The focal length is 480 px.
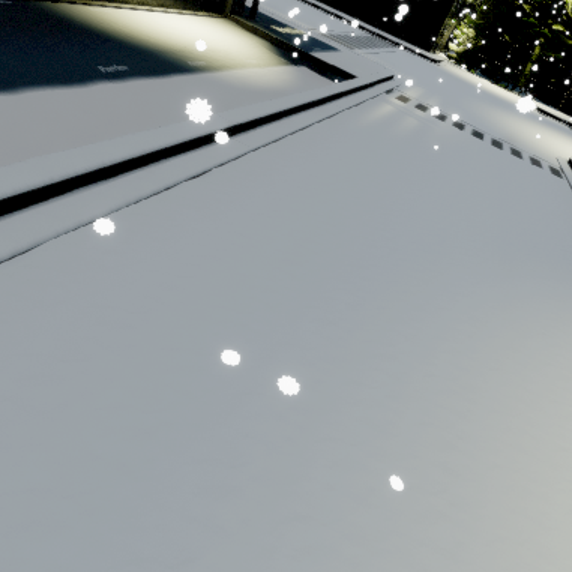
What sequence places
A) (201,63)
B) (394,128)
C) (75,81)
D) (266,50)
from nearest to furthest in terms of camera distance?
(75,81), (201,63), (394,128), (266,50)

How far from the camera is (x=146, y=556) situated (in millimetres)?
2594

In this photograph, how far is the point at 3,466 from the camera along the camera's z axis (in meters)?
2.70

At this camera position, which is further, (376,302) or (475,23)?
(475,23)

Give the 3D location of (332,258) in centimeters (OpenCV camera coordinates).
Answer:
(56, -33, 551)

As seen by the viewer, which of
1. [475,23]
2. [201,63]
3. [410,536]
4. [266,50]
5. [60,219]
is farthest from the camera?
[475,23]

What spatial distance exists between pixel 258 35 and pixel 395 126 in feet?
20.8

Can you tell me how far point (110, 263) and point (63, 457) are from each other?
1.78 metres

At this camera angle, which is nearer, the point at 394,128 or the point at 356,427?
the point at 356,427

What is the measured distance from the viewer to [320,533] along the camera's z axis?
9.72 feet

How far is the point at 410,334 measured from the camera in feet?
15.9

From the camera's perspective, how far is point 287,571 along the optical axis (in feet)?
9.00

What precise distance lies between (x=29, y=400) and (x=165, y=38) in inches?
382

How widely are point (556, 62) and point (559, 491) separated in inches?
1605

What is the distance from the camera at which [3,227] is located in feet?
12.9

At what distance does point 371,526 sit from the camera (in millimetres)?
3104

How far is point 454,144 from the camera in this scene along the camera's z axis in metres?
12.7

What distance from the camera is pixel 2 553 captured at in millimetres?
2419

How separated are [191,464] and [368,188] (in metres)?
5.73

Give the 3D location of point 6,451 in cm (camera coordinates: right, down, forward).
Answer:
(-146, 85, 276)

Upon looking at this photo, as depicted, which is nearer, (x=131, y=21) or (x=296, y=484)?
(x=296, y=484)

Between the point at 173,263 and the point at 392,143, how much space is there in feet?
25.0

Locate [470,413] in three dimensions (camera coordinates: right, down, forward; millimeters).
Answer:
(1625, 1091, 4219)
